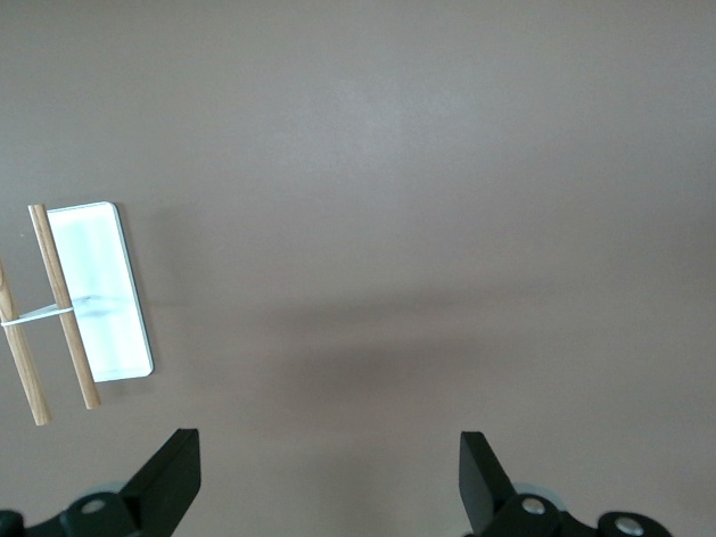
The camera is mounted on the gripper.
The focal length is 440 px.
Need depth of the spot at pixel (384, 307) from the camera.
Around 24 inches.

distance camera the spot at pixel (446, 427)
Around 25 inches.

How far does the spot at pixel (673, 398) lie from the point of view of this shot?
Around 24 inches.

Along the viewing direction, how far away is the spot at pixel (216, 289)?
Around 25 inches.

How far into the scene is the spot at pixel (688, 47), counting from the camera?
Around 21 inches.

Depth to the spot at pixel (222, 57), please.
Around 22 inches.

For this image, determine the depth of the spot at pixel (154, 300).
Around 25 inches.

